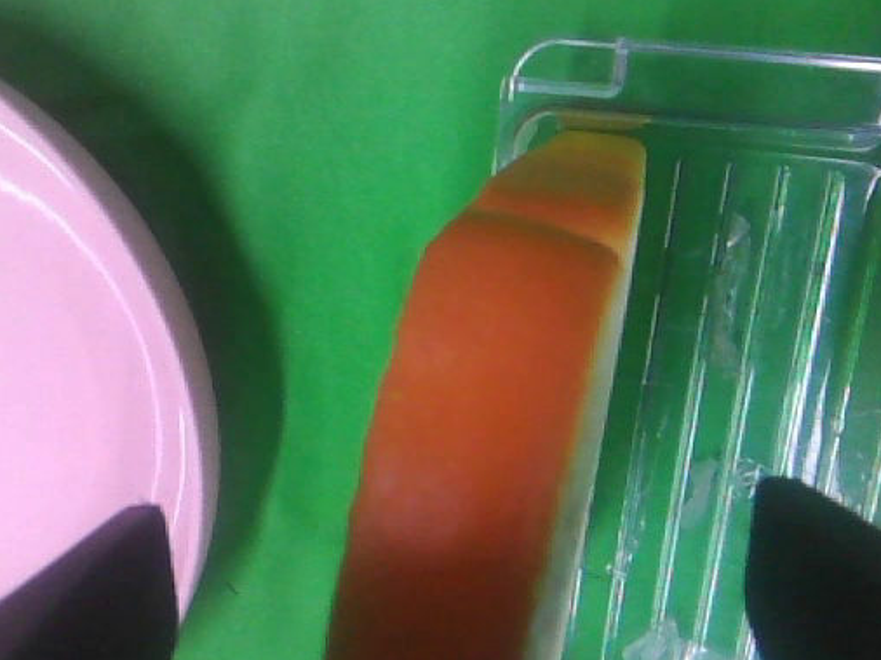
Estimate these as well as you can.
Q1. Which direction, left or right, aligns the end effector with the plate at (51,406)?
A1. Left.

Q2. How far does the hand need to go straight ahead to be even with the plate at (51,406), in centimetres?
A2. 11.2 cm.

